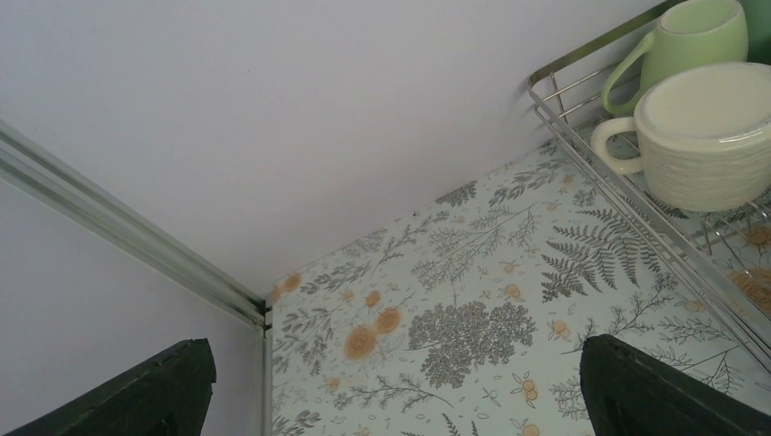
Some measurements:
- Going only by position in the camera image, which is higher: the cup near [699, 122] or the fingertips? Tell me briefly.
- The cup near [699, 122] is higher in the camera image.
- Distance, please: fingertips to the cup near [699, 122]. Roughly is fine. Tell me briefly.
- 33 cm, roughly.
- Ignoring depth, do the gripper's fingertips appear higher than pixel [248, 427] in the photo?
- Yes.
